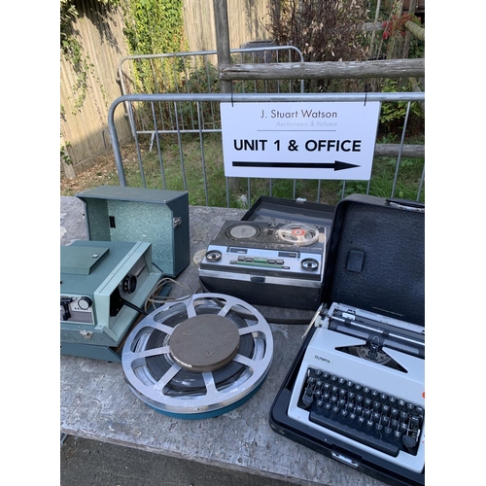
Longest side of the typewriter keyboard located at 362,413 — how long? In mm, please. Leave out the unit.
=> 267
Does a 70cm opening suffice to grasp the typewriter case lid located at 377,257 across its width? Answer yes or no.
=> yes
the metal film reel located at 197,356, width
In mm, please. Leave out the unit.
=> 344
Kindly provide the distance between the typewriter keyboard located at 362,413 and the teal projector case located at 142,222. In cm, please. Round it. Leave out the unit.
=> 82
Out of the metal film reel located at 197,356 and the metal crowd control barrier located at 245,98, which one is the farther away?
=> metal crowd control barrier
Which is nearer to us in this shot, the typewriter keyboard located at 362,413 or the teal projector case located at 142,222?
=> typewriter keyboard
